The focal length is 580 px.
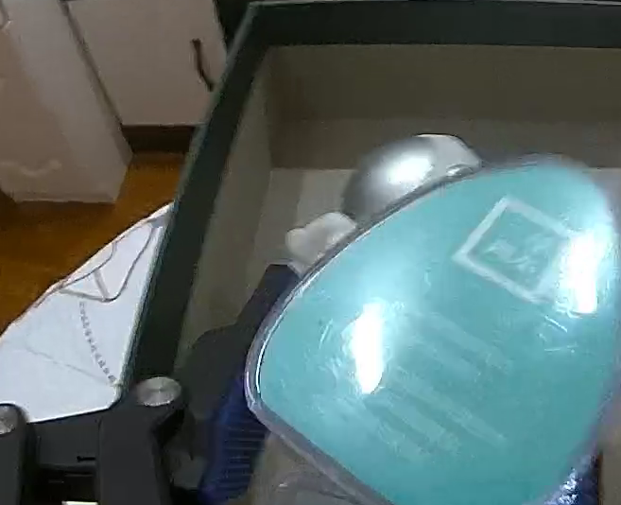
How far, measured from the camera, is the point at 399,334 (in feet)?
0.27

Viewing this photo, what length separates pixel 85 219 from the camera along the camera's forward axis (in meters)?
1.17

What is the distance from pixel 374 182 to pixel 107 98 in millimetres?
1093

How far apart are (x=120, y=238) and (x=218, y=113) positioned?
0.254 ft

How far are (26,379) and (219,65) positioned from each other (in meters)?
0.89

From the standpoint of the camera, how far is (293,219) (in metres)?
0.19

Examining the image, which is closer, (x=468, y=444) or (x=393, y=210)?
(x=468, y=444)

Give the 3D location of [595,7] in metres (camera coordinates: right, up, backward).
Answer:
(0.090, 0.078, -0.159)

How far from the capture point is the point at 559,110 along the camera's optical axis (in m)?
0.18

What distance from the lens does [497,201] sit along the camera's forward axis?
9.1 cm

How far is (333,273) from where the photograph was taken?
9.0 cm

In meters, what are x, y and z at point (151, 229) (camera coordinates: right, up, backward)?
(-0.059, 0.007, -0.212)

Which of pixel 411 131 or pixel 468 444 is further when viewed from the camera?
pixel 411 131

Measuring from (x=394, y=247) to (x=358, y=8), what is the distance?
0.377 feet

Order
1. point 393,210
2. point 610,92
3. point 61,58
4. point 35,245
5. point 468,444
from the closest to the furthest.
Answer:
1. point 468,444
2. point 393,210
3. point 610,92
4. point 61,58
5. point 35,245

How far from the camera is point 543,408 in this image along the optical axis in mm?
71

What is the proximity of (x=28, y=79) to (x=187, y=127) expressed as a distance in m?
0.35

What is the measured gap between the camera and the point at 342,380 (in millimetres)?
79

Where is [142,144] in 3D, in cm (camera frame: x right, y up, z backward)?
(-37.0, 21.6, -121.5)

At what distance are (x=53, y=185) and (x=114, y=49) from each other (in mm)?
324

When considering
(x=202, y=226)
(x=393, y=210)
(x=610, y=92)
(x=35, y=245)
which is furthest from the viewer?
(x=35, y=245)

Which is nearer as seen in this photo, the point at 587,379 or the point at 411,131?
the point at 587,379

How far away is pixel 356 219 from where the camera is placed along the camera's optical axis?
0.466 ft
